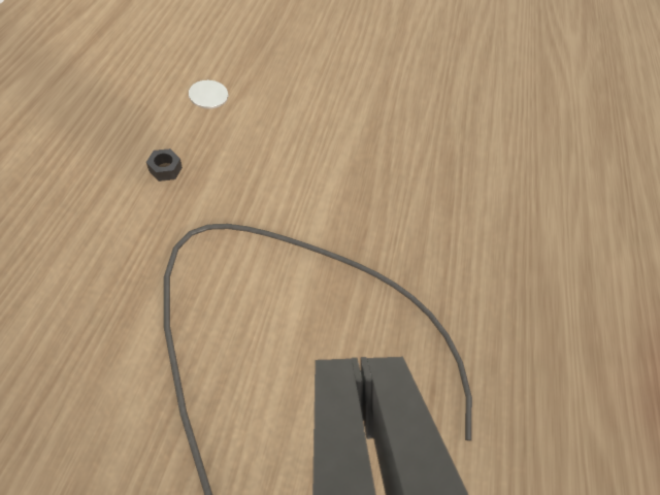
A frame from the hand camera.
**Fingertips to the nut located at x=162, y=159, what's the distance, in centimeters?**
18.7 centimeters.

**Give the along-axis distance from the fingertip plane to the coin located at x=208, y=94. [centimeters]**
18.0 centimeters.

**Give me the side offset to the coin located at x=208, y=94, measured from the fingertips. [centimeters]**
Left by 8.3 centimeters.

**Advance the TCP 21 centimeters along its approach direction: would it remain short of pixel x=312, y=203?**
Nope.

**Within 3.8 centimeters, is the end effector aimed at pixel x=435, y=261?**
Nope.

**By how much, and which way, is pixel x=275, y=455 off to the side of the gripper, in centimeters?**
Left by 3.0 centimeters.

